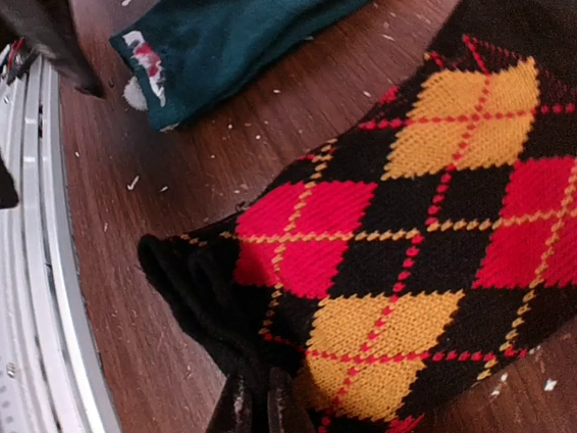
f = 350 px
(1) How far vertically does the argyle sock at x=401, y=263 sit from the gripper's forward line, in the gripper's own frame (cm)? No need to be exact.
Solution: 4 centimeters up
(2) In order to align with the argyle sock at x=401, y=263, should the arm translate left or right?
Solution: right
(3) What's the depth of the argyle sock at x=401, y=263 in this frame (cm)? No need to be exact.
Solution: 8 centimeters
